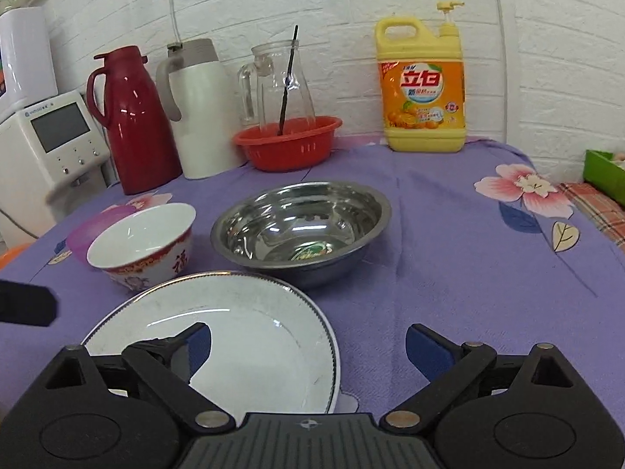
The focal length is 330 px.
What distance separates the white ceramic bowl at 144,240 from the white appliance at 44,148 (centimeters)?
51.0
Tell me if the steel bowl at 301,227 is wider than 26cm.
no
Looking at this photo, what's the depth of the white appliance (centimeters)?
51.6
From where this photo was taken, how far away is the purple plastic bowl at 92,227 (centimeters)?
35.1
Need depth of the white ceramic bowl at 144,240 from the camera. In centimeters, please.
30.7
